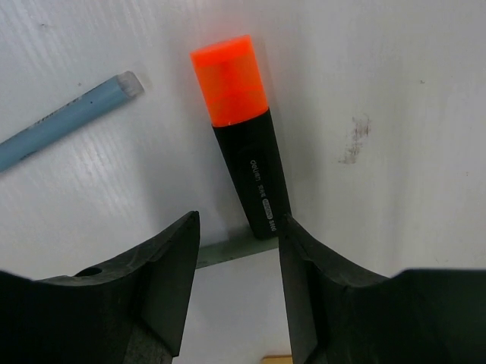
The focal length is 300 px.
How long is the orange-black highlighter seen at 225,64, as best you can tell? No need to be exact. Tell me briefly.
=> 102 millimeters, roughly.
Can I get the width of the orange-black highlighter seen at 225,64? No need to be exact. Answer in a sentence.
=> It measures about 26 millimeters.
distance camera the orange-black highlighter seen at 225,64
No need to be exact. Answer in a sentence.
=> It's 118 millimeters away.
